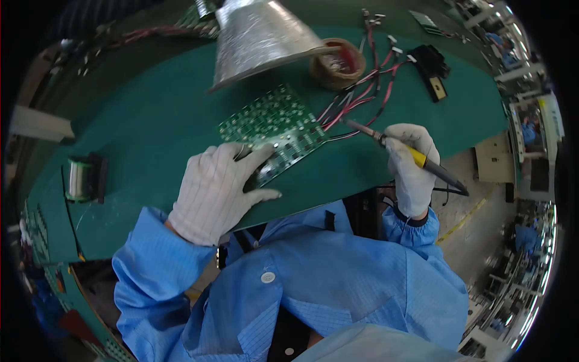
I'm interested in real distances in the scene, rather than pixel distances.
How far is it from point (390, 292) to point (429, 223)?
0.500 ft

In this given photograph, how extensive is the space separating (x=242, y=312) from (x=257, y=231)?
0.258m

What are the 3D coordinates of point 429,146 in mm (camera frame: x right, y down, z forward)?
(171, -43, 169)

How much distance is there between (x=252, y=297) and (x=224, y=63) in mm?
274

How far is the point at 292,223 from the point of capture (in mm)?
438

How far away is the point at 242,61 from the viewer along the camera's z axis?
0.142 m

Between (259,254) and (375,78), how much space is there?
39.4 cm

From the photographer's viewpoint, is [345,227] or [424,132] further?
[345,227]

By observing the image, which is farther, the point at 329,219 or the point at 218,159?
the point at 329,219

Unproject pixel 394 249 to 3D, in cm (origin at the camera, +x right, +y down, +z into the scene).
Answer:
(15.3, 9.4, 21.8)

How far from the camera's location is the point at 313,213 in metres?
0.456

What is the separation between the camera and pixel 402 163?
0.590 feet

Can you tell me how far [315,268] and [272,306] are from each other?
3.56 inches

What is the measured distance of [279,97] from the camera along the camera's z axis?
275mm

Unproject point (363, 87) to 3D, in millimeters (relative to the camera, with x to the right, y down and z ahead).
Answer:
(144, -178, 293)

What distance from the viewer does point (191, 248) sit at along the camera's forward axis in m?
0.180

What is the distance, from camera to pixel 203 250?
194 millimetres

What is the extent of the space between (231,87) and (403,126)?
262mm

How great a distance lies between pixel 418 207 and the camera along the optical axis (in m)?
0.208

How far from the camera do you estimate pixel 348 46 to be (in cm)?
24.5
